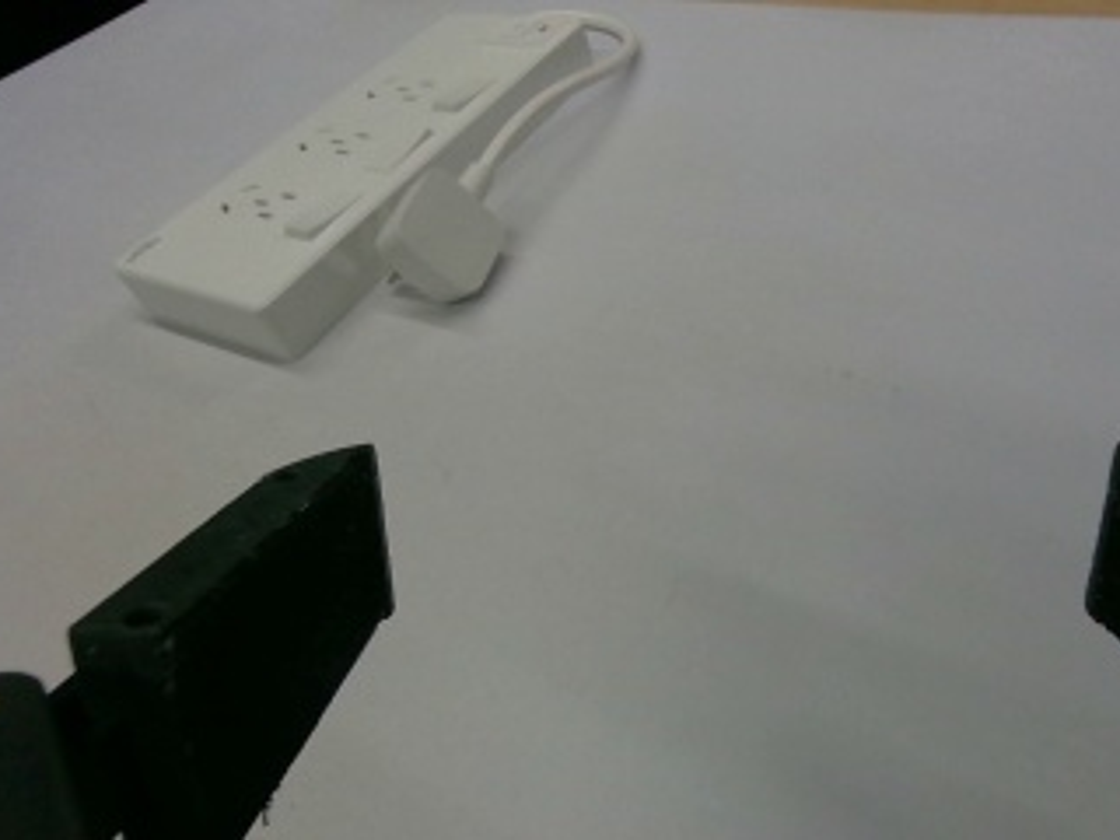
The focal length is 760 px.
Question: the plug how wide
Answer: 1.4 inches

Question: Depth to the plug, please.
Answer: 10.0 inches

